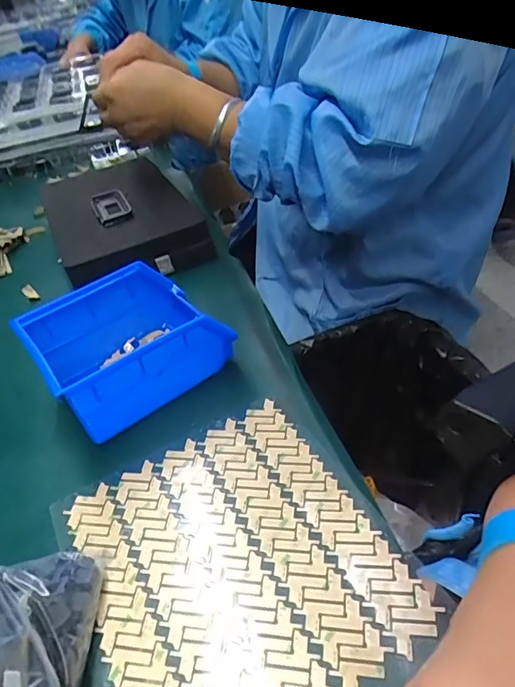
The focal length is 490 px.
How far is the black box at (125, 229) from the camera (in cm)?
59.2
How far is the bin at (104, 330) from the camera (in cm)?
39.8
